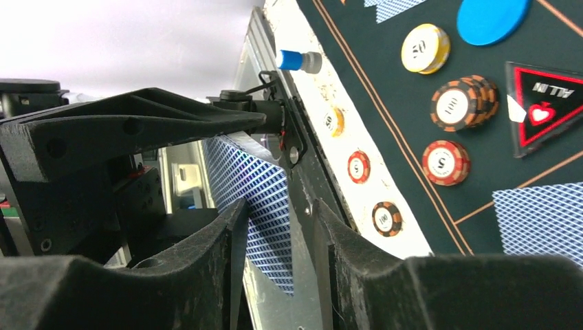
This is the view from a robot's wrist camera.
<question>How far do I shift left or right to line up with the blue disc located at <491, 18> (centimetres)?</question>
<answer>15.5 right</answer>
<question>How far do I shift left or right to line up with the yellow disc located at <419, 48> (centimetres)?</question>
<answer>12.0 right</answer>
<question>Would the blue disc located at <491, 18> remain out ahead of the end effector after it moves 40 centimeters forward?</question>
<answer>No.</answer>
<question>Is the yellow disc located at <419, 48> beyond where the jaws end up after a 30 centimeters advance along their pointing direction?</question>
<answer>No.</answer>
